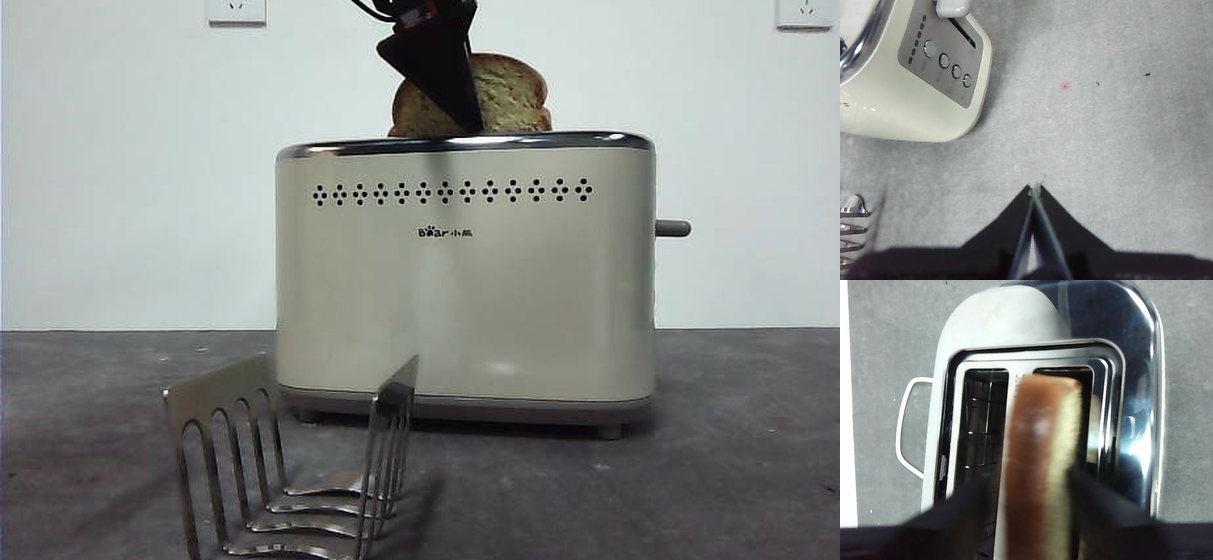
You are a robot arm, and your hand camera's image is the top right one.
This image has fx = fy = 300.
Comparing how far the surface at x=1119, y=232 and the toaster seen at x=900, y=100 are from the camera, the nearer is the toaster seen at x=900, y=100.
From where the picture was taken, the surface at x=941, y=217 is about 0.349 m away.
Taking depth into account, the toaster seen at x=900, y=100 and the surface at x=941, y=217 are 0.158 m apart.
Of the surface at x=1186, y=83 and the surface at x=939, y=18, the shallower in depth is the surface at x=939, y=18.
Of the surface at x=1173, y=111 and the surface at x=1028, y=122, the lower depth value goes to the surface at x=1173, y=111.
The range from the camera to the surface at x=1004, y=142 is 0.345 m.
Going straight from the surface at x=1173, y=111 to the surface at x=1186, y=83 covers 0.032 m.
